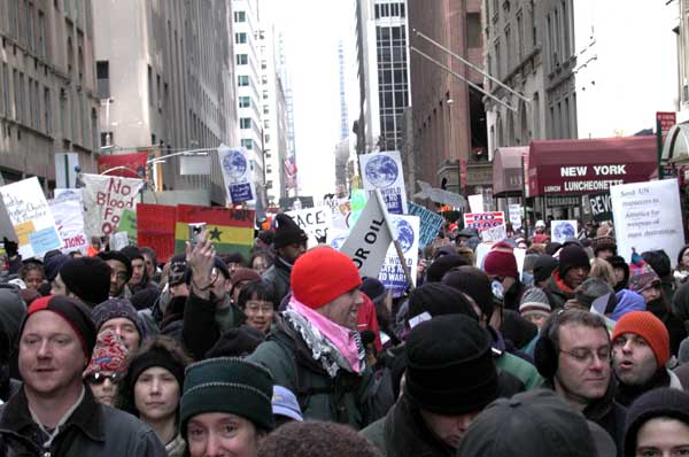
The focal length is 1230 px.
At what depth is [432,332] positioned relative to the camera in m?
4.12

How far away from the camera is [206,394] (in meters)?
4.17

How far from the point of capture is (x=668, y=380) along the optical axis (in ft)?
19.0

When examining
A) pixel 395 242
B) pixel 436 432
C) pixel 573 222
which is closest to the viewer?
pixel 436 432

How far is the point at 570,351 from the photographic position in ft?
17.0

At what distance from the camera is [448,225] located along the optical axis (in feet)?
107

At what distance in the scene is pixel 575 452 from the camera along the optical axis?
9.23ft

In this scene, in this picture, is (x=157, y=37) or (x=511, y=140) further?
(x=157, y=37)

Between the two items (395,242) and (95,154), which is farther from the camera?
(95,154)

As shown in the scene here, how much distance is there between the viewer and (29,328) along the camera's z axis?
4.56 m

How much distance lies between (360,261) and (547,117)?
35.5 meters

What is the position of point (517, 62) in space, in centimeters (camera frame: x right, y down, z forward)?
(703, -675, 4984)

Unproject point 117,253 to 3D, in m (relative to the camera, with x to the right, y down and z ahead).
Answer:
(-1.84, 0.20, 9.95)

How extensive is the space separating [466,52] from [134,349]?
6419cm

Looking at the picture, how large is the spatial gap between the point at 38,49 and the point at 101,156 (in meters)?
10.6

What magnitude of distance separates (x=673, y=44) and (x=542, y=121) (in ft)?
54.8

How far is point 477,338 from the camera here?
4113 mm

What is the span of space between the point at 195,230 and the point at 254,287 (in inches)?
203

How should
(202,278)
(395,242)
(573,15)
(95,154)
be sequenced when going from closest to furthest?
(202,278)
(395,242)
(573,15)
(95,154)

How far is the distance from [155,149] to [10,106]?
24755 mm

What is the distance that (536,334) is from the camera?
7.27 metres

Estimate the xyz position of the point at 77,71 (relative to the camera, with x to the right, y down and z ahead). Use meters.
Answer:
(-10.13, -5.95, 46.50)
